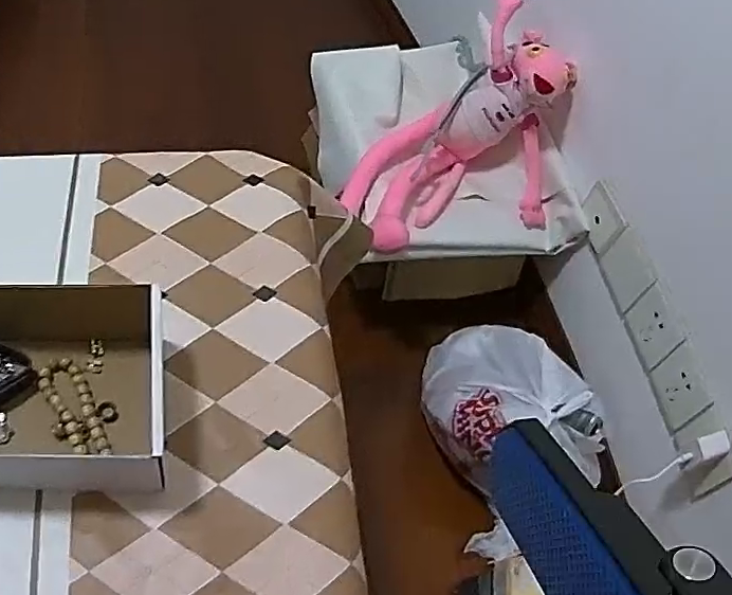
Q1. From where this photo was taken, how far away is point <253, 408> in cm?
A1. Approximately 44.6cm.

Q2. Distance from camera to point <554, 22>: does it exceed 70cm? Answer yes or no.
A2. Yes.

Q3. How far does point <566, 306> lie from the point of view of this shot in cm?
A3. Approximately 99.8cm.

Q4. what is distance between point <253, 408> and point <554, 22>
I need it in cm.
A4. Approximately 75.5cm.

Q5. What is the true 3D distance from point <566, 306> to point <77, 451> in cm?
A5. Approximately 79.5cm.

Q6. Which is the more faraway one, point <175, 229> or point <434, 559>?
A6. Point <434, 559>.

